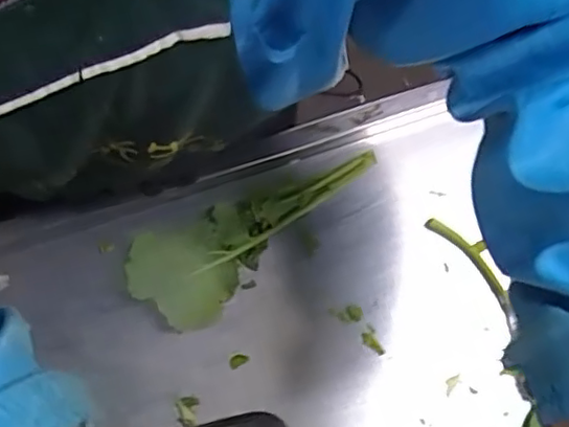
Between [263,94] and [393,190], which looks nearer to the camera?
[263,94]

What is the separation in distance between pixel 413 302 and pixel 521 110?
34.1 centimetres

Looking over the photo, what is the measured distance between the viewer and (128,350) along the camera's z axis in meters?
0.59

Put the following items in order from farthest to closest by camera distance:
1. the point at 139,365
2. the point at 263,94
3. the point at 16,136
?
the point at 139,365
the point at 263,94
the point at 16,136

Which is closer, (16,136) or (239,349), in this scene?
(16,136)

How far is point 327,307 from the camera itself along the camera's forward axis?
1.976ft

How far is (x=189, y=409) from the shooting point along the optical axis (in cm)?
57.0

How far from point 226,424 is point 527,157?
0.37 metres

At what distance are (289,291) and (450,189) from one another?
0.18m

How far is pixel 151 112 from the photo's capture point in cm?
31.8

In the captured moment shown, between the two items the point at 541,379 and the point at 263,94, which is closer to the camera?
the point at 541,379

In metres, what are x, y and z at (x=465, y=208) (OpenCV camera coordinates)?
(0.172, -0.004, 0.613)

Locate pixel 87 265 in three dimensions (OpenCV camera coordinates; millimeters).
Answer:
(-184, 48, 596)

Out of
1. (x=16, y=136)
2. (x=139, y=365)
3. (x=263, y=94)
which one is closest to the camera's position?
(x=16, y=136)

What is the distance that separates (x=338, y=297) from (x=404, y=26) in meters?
0.35

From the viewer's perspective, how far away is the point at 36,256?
0.58m

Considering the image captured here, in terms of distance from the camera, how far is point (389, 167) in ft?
2.07

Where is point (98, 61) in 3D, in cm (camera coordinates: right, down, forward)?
(-7.6, -6.2, 26.1)

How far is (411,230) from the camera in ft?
2.04

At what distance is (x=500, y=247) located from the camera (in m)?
0.33

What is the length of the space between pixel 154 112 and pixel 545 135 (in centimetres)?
18.6

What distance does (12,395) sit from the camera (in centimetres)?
30.1

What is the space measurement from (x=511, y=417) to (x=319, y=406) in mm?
177
